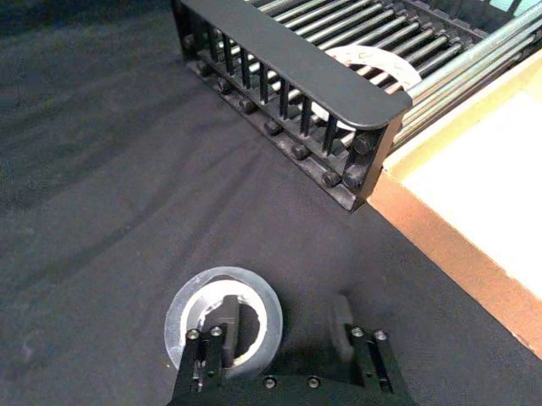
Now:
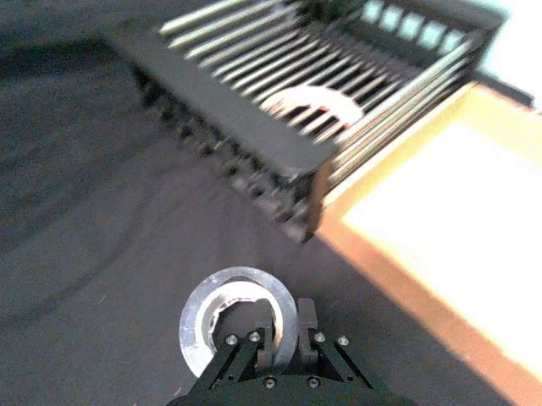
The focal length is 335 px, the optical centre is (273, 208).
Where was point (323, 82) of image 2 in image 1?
[375, 42]
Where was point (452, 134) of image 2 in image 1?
[521, 105]
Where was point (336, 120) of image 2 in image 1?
[394, 81]
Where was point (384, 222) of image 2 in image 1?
[442, 195]
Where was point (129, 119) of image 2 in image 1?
[167, 72]
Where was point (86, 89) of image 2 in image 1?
[124, 39]
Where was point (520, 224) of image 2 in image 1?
out of view
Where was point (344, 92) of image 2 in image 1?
[398, 54]
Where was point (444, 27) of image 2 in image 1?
out of view
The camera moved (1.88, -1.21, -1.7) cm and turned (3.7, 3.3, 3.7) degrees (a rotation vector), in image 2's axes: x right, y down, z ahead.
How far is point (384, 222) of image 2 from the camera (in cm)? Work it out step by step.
In image 1: (442, 195)
Lens distortion: small
Without the rotation = (442, 195) rotated by (-3.7, -3.3, -3.7) degrees = (418, 207)
Disparity in x = 418 - 384 = 34 px
Pixels from centre = 418 - 273 = 145 px
Depth = (focal length * move right - pixels from centre * move ahead) / disparity = (335 * 1.88 - 145 * (-1.7)) / 34 = (629.8 - (-246.5)) / 34 = 876.3 / 34 = 25.8 cm
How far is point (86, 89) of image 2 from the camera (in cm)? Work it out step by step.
In image 1: (124, 39)
Lens distortion: small
Without the rotation = (124, 39) rotated by (-3.7, -3.3, -3.7) degrees = (95, 71)
Disparity in y = 71 - 89 = -18 px
Pixels from centre = 71 - 208 = -137 px
Depth = (focal length * move down - pixels from centre * move ahead) / disparity = (335 * (-1.21) - (-137) * (-1.7)) / (-18) = (-405.35 - 232.9) / (-18) = -638.25 / (-18) = 35.5 cm
